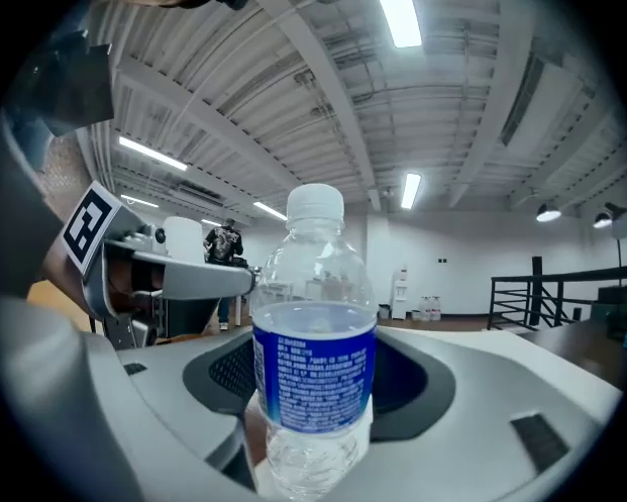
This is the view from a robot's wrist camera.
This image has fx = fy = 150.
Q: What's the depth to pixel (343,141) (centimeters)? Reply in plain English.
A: The z-distance from the camera to pixel (343,141) is 184.8 cm.
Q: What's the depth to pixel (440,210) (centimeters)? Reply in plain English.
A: The z-distance from the camera to pixel (440,210) is 265.3 cm.
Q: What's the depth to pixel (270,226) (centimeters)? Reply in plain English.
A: The z-distance from the camera to pixel (270,226) is 475.3 cm.
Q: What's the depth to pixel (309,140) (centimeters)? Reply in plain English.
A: The z-distance from the camera to pixel (309,140) is 189.3 cm.
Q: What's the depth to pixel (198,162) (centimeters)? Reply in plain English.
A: The z-distance from the camera to pixel (198,162) is 223.3 cm.
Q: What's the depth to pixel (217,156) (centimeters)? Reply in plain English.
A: The z-distance from the camera to pixel (217,156) is 214.9 cm.
